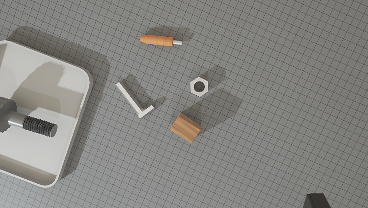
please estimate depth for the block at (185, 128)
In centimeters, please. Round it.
About 36 centimeters
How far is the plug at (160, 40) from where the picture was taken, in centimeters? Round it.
About 36 centimeters
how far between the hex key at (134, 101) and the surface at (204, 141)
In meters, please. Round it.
About 0.09 meters
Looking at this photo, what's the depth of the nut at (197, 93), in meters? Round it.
About 0.37 meters
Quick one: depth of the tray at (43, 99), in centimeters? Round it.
About 38 centimeters
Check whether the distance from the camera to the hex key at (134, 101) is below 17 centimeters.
No
